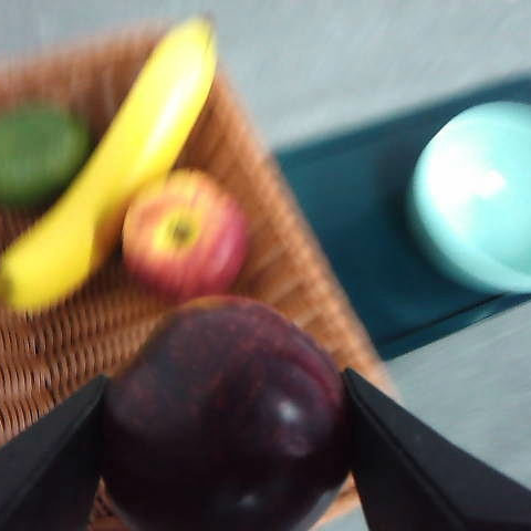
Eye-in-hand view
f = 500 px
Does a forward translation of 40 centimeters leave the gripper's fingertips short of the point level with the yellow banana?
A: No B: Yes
A
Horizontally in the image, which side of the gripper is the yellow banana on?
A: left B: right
A
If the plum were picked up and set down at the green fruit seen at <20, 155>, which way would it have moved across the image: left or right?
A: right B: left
B
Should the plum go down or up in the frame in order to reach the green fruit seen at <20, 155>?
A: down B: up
B
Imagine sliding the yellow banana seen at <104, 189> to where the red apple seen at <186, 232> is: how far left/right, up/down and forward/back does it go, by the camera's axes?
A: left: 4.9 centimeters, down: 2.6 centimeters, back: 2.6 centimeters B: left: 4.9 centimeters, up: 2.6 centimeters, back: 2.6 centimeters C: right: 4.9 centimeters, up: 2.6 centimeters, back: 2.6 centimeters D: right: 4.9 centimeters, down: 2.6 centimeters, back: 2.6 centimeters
D
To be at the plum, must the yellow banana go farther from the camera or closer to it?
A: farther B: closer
B
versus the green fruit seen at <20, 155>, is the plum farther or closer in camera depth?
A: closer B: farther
A
